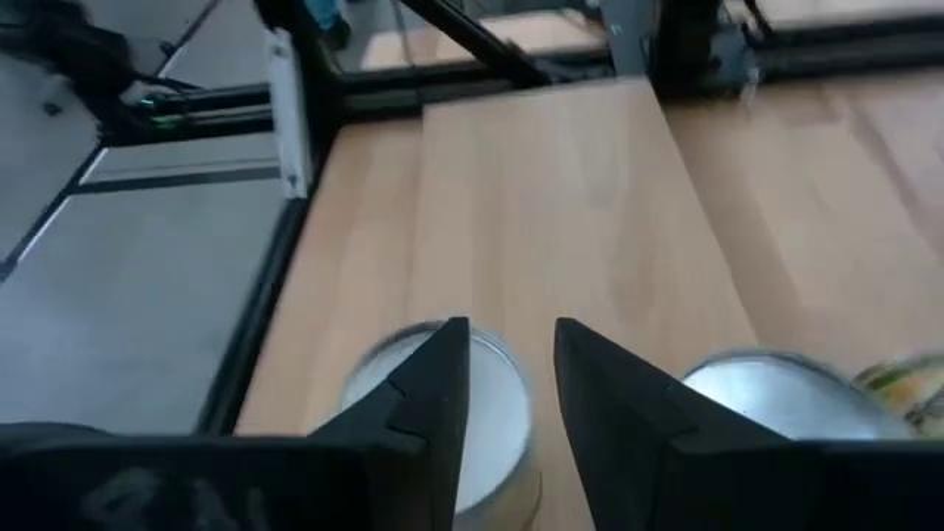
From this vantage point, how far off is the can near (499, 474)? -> 14.4 cm.
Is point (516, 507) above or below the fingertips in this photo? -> Below.
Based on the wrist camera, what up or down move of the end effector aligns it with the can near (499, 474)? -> 5.5 cm down.
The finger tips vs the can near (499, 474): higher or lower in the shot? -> Higher.
